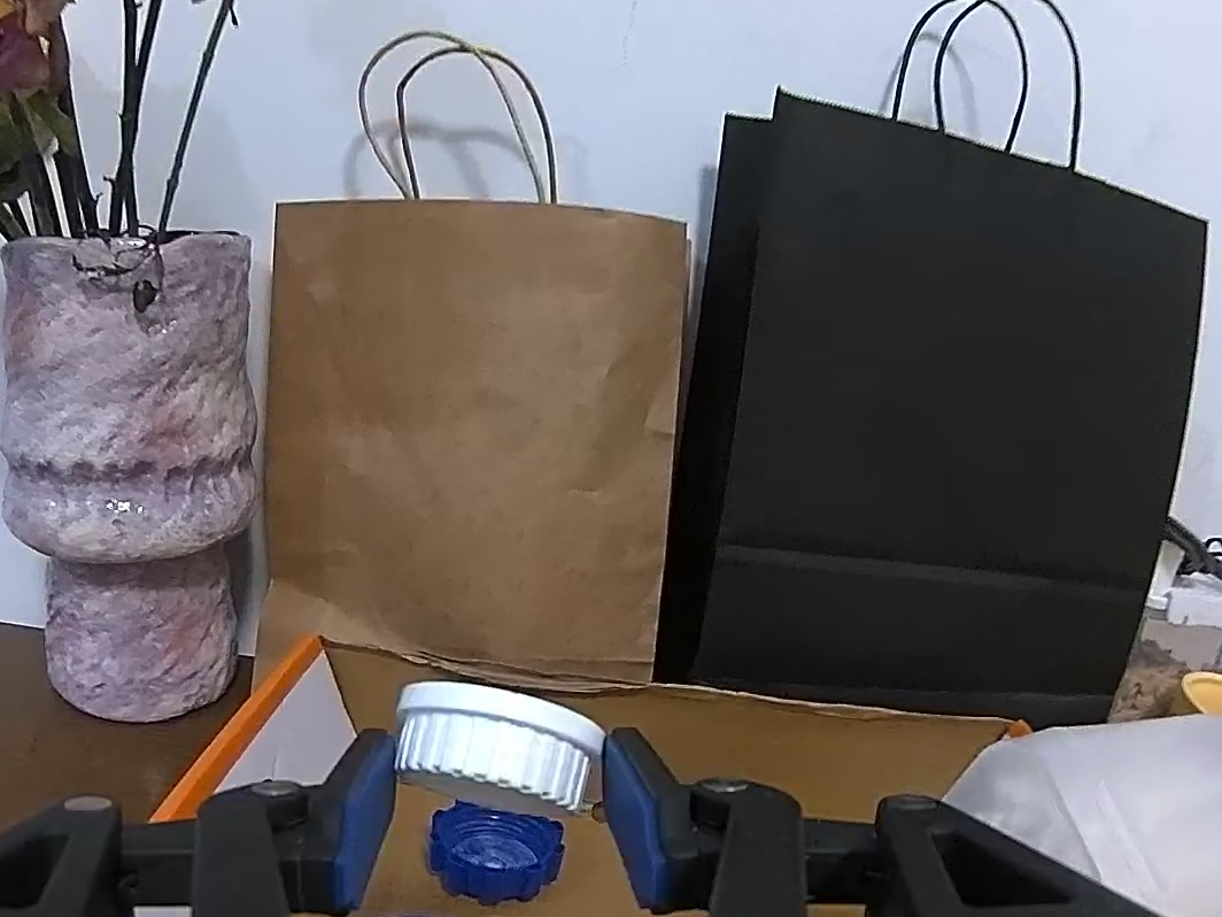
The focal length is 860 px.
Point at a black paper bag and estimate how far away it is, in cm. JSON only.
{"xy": [968, 349], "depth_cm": 34.0}
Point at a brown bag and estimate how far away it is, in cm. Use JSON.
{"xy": [471, 364], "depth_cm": 40.1}
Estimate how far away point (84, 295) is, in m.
0.33
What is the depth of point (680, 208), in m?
0.43
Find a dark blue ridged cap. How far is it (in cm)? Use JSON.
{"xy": [484, 853], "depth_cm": 32.0}
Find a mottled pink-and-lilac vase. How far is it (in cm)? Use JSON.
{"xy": [133, 416], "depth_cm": 35.0}
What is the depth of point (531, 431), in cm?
40.3
